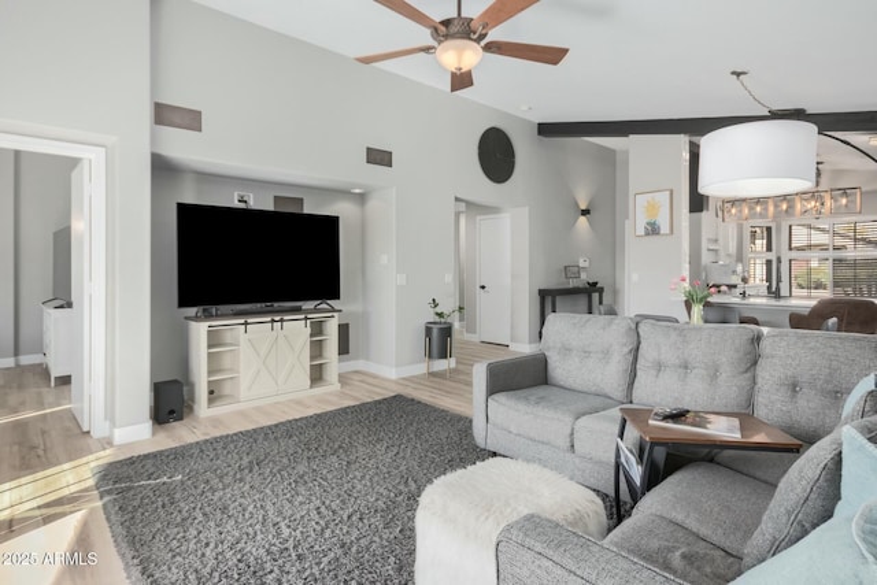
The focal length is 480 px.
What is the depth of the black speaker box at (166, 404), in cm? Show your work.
Opposite edges: (168, 379), (168, 423)
Real span ≈ 34.3 cm
Span in pixels = 423 − 379 = 44 px
Depth = focal length × real span ÷ span in pixels = 480 × 34.3 ÷ 44 = 374.2 cm
